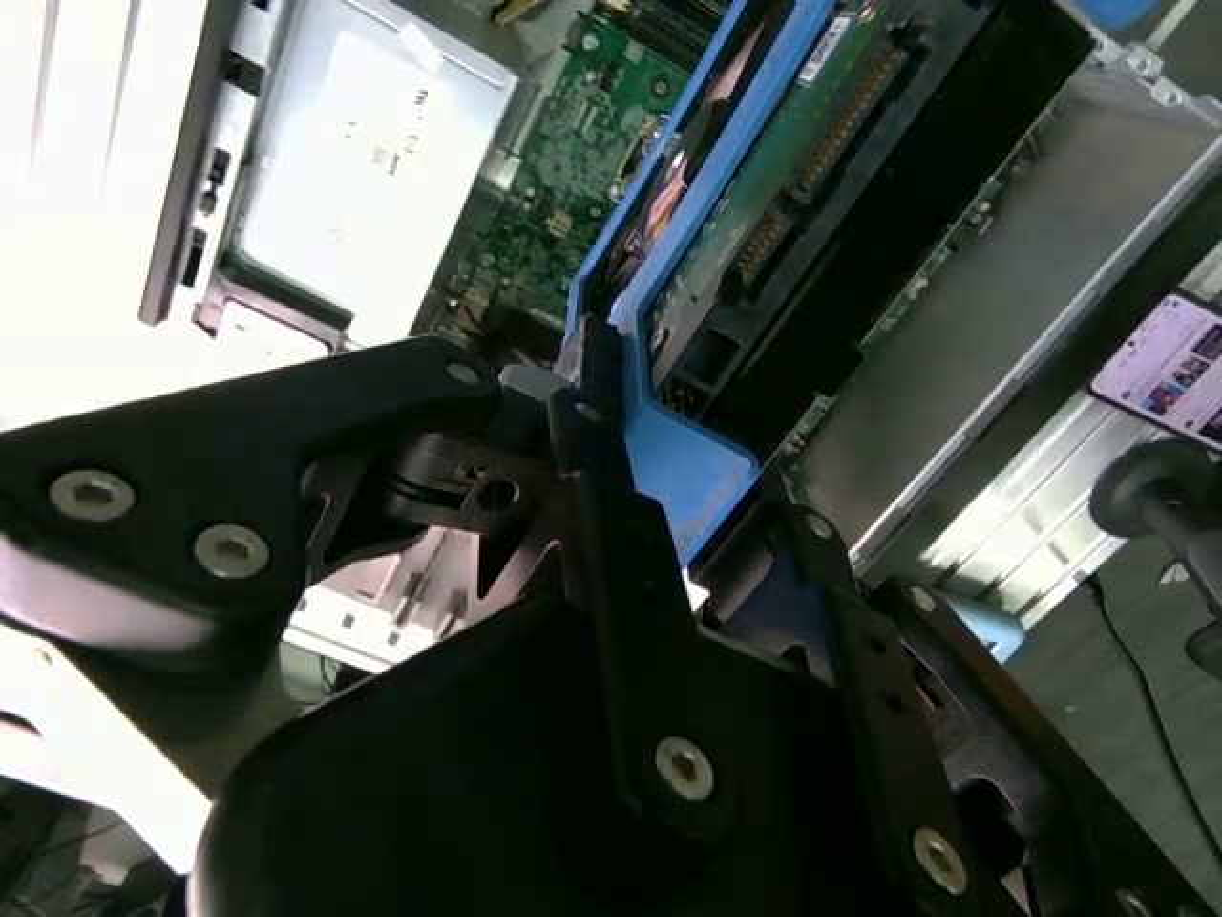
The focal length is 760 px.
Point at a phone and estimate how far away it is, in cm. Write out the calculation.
Location: (1165, 377)
Endpoints: (1153, 421), (1207, 304)
Size in the image = sqrt((1207 - 1153)^2 + (421 - 304)^2) = 129 px
True size ≈ 8.0 cm
Depth = focal length * true size / size in the image = 760 * 8.0 / 129 = 47.1 cm
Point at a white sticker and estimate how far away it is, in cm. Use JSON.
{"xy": [833, 29], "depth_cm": 13.1}
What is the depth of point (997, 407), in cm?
32.3
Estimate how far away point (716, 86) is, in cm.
20.1
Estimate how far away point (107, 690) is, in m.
0.065
